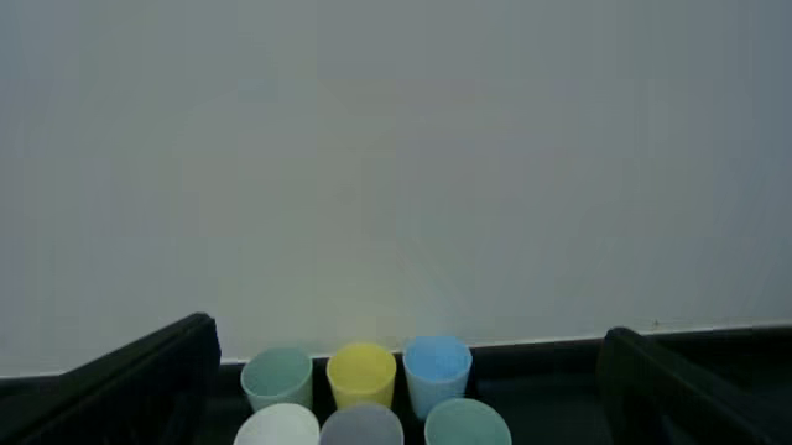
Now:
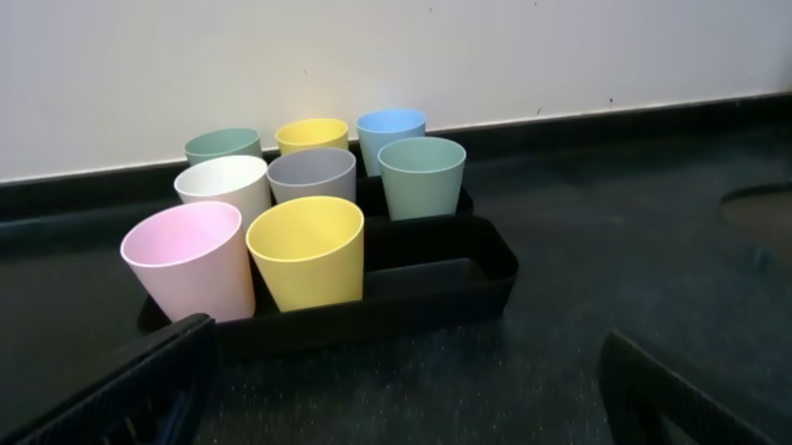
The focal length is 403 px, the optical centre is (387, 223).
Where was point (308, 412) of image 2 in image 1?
out of view
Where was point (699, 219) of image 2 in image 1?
out of view
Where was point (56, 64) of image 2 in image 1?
[136, 289]
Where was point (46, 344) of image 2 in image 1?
out of view
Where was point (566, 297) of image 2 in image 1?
out of view
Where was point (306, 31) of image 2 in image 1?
[361, 269]
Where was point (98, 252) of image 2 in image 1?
out of view
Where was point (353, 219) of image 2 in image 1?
out of view
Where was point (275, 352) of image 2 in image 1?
out of view
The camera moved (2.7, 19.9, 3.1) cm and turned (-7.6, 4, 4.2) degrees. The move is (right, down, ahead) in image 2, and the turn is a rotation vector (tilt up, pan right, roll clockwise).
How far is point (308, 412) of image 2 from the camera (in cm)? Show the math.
In image 1: out of view, so can't triangulate
Estimated depth ≈ 24.2 cm
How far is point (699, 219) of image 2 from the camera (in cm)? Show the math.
In image 1: out of view, so can't triangulate
Estimated depth ≈ 39.4 cm
